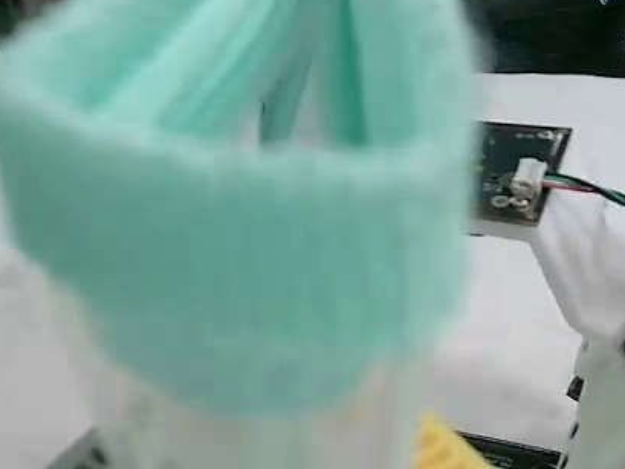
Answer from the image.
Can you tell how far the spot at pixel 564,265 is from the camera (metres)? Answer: That's 0.203 metres.
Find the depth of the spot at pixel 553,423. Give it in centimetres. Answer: Somewhere near 28.1 centimetres.
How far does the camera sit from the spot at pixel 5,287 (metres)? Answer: It's about 0.315 metres away.
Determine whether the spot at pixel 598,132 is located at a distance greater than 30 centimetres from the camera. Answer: Yes
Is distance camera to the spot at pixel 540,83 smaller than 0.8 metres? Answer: Yes
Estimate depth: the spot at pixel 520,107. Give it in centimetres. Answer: The spot at pixel 520,107 sits about 45.5 centimetres away.
